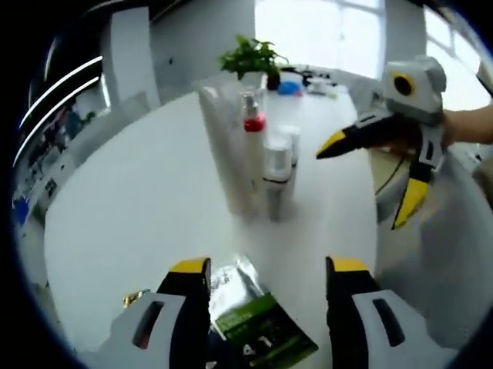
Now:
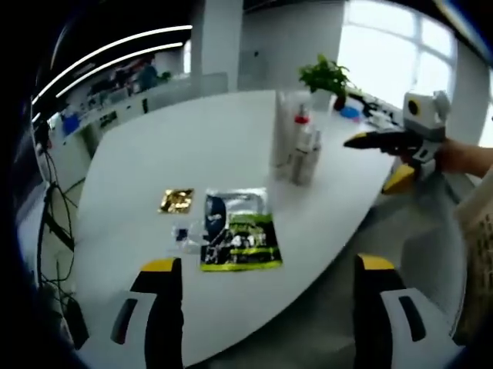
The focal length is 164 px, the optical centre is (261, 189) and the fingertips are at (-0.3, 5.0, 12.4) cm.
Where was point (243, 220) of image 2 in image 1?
[238, 320]
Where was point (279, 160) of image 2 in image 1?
[242, 203]
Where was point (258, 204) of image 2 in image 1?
[244, 283]
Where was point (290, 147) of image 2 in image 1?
[250, 171]
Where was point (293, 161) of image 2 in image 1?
[264, 192]
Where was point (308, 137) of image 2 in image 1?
[281, 155]
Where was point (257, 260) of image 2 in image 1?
[287, 359]
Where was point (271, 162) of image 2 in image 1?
[232, 209]
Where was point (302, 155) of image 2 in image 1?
[279, 187]
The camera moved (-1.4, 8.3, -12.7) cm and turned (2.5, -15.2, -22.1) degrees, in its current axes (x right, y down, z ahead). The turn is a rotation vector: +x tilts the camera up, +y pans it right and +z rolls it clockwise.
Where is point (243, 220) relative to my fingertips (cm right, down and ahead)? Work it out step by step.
In image 1: (238, 320)
Lens distortion: too large to triangulate
Depth ≈ 26.5 cm
Right of the camera ≈ -3.0 cm
Down from the camera ≈ 5.2 cm
Offset = (right, down, depth) − fingertips = (-3.0, 5.2, 26.5) − (-0.3, 5.0, 12.4) = (-2.7, 0.2, 14.1) cm
Between the fingers? no
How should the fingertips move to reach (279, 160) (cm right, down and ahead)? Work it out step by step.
In image 1: (242, 203)
Lens distortion: small
Corrected for the turn = (242, 203) rotated by (-2.5, 15.2, 22.1) degrees = (279, 210)
Disparity in y = 210 − 160 = 50 px
Pixels from centre = 210 − 189 = 21 px
Depth = (focal length × move down − pixels from centre × move ahead) ÷ disparity = (164 × 8.3 − 21 × (-12.7)) ÷ 50 = (1361.2 − (-266.7)) ÷ 50 = 1627.9 ÷ 50 = 32.6 cm
Right of the camera = (x − centre x) × depth ÷ focal length = (279 − 261) × 32.6 ÷ 164 = 3.6 cm
Down from the camera = (y − centre y) × depth ÷ focal length = (160 − 189) × 32.6 ÷ 164 = -5.8 cm
Offset = (right, down, depth) − fingertips = (3.6, -5.8, 32.6) − (-0.3, 5.0, 12.4) = (3.9, -10.8, 20.2) cm
Between the fingers? no
